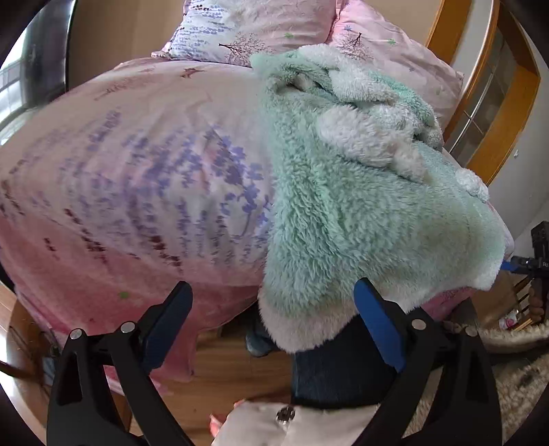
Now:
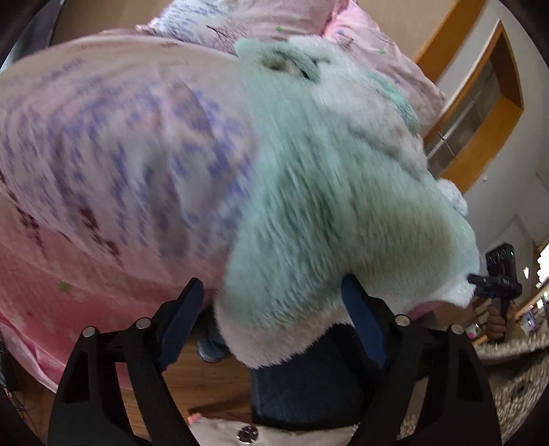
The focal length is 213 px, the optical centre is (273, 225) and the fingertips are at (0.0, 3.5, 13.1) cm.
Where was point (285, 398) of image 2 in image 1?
[320, 380]
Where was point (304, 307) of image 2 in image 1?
[322, 298]
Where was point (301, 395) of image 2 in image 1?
[334, 376]
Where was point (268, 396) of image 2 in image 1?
[305, 379]
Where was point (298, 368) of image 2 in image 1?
[332, 352]
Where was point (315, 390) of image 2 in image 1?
[345, 372]
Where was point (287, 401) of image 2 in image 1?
[321, 382]
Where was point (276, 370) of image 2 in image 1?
[312, 354]
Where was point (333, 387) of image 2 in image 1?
[361, 370]
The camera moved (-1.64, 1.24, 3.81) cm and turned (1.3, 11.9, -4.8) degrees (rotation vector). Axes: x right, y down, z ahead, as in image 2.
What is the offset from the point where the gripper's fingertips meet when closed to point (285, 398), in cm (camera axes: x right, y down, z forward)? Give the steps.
Match in image 1: (320, 380)
Lens distortion: too large to triangulate
Estimated depth ≈ 18.1 cm
Right of the camera ≈ 1.4 cm
Down from the camera ≈ 19.6 cm
Offset = (right, down, depth) - fingertips = (1.4, 19.6, 18.1) - (0.0, 3.5, 13.1) = (1.4, 16.1, 5.0) cm
Between the fingers? no
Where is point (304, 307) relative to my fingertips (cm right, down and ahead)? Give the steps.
Match in image 1: (322, 298)
Lens distortion: small
Without the rotation = (322, 298) rotated by (-1.3, -11.9, 4.8) degrees = (271, 304)
Shift in x = 271 - 304 = -33 px
Pixels from centre = 271 - 273 = -2 px
Depth = (focal length × move right - pixels from centre × move ahead) / shift = (213 × (-1.64) - (-2) × 3.81) / (-33) = (-349.32 - (-7.62)) / (-33) = -341.7 / (-33) = 10.4 cm
Right of the camera ≈ 1.6 cm
Down from the camera ≈ 4.2 cm
Offset = (right, down, depth) - fingertips = (1.6, 4.2, 10.4) - (0.0, 3.5, 13.1) = (1.6, 0.7, -2.7) cm
Between the fingers? maybe
